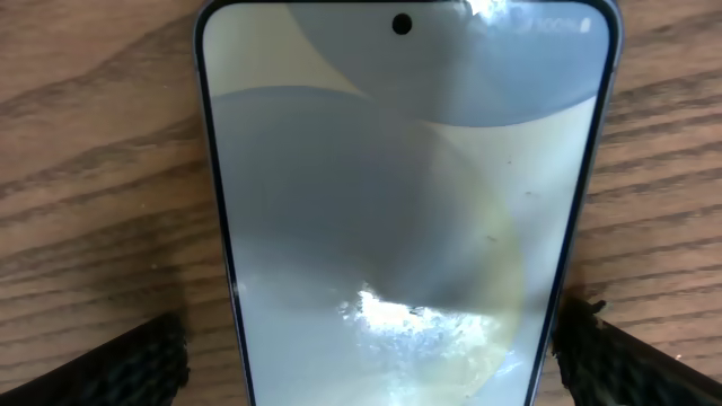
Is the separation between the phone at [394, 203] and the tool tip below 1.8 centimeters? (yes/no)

no

